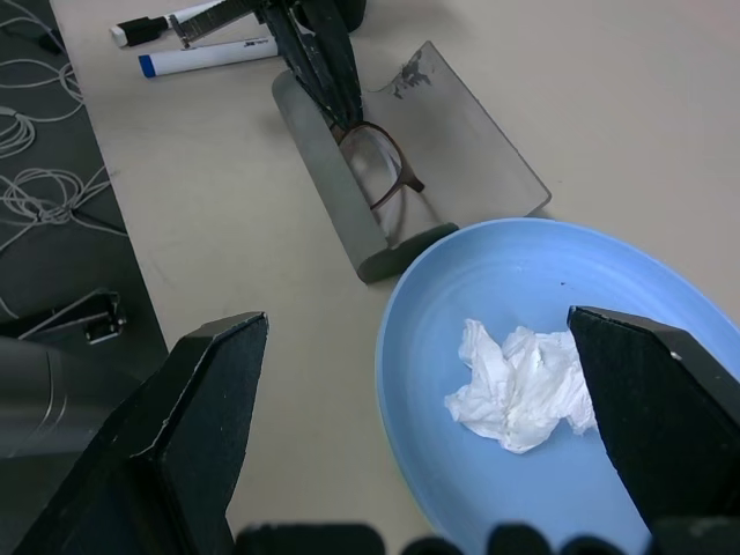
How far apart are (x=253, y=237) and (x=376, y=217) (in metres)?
0.067

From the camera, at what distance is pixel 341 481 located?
0.617 feet

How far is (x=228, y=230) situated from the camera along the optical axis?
0.814 ft

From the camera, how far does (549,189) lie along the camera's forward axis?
29.2 cm

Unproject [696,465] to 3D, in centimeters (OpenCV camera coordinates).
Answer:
(4.7, 2.7, 6.5)

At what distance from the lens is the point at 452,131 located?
0.299 meters

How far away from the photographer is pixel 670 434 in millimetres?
70

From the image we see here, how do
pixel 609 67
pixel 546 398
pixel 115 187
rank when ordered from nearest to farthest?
pixel 546 398 → pixel 115 187 → pixel 609 67

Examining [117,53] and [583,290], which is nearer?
[583,290]

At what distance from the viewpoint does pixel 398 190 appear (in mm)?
259

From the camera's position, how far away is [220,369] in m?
0.074

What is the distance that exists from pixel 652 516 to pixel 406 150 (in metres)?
0.248

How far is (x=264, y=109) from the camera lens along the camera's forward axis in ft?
0.986

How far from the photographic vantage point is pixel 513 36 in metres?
0.383

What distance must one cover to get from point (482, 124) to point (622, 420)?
249 millimetres

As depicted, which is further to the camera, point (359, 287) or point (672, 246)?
point (672, 246)

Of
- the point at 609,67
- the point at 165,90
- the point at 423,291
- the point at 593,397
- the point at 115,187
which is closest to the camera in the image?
the point at 593,397

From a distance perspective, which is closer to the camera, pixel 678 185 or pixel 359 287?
pixel 359 287

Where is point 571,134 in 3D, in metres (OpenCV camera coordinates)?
(0.144, -0.101, 0.324)

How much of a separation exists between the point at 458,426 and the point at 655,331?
0.443 ft

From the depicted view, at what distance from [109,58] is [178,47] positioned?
47 millimetres

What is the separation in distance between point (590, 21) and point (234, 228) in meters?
0.377

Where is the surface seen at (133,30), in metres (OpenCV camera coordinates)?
(-0.165, -0.172, 0.314)
